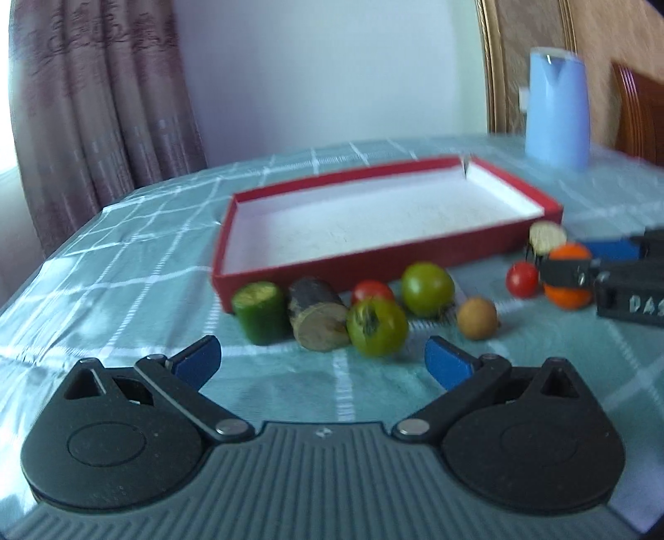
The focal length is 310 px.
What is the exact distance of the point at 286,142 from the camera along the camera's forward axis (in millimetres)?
1227

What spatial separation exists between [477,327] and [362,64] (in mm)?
1155

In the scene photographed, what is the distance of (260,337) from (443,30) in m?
1.224

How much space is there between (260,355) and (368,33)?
3.931 feet

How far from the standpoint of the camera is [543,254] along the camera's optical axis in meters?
0.198

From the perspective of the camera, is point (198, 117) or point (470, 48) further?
point (198, 117)

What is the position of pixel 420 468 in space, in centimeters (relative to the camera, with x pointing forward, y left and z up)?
(4.7, -1.8, -3.9)

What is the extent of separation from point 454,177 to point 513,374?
36.5 cm

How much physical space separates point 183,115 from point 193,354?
4.617 feet

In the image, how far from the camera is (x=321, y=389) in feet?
0.512

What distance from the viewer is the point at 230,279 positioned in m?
0.206

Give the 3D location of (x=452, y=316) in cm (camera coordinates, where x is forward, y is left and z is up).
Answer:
(18.6, -8.3, -3.4)

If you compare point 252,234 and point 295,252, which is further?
point 252,234

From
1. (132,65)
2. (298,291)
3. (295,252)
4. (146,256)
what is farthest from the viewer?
(132,65)

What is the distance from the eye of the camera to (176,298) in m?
0.248

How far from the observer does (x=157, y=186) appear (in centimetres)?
65.8

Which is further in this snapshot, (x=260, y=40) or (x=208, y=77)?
(x=208, y=77)

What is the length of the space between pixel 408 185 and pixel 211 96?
116.5 cm

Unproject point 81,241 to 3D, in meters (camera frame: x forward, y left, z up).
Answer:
(0.433, 0.440, 0.039)

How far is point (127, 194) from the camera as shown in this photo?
2.171ft

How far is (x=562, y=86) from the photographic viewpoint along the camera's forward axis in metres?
0.368

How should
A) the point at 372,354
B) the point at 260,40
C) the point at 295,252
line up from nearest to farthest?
1. the point at 372,354
2. the point at 295,252
3. the point at 260,40

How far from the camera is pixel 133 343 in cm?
20.1
